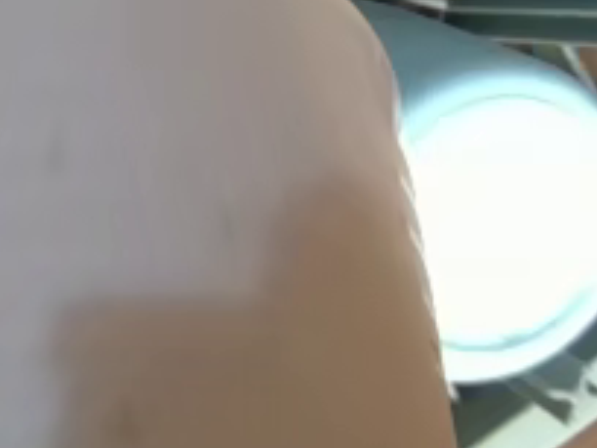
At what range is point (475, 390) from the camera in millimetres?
280

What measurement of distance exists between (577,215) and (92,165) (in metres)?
0.112

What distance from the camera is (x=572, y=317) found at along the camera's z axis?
17.8 centimetres

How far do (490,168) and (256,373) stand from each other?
3.83 inches

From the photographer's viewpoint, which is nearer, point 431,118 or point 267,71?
point 267,71

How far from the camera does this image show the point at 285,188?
3.45 inches

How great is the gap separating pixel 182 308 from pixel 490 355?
10.6 cm

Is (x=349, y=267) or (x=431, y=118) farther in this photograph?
(x=431, y=118)

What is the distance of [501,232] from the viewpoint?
17.0cm

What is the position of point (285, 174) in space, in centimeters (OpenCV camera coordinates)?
(-0.2, -0.5, 8.8)

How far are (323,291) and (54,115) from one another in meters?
0.029

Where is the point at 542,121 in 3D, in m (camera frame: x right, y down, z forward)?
(0.039, -0.017, 0.168)

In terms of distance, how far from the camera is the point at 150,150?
8.3 cm

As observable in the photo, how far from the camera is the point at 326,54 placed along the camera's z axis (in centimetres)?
10.1

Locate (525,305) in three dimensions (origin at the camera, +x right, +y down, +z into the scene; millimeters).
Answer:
(38, 14, 174)

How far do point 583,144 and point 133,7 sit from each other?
103 millimetres

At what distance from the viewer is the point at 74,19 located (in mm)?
88

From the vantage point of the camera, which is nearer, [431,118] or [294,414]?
[294,414]

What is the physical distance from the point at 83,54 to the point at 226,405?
0.035 m

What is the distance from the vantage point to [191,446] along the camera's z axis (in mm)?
74

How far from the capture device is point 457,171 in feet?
0.543
